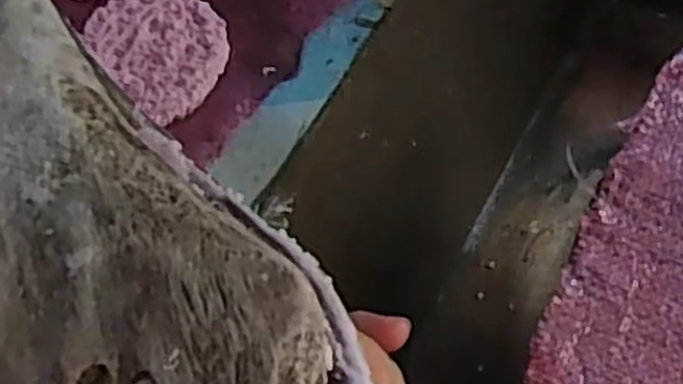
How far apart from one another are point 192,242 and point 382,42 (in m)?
0.254

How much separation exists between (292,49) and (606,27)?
346mm

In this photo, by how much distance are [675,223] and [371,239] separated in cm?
17.7

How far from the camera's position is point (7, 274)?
0.175 meters

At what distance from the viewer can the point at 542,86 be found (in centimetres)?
62.7

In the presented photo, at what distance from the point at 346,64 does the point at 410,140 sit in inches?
3.08

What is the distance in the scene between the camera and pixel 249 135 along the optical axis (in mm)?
390

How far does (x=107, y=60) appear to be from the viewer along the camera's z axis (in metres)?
0.422

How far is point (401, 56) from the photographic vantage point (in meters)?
0.423

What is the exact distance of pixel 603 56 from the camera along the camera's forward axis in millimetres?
639

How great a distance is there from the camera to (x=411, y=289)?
54.2 centimetres

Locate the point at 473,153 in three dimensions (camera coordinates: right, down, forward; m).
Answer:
(0.092, -0.026, 0.564)

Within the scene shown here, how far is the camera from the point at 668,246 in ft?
1.094

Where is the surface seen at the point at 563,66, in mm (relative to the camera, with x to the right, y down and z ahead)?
(176, -100, 640)

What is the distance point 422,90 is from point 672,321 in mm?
196

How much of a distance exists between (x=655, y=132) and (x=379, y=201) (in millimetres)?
158

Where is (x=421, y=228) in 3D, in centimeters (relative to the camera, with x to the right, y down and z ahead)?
(5.1, 2.2, 52.1)

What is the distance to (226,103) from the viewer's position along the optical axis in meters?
0.399
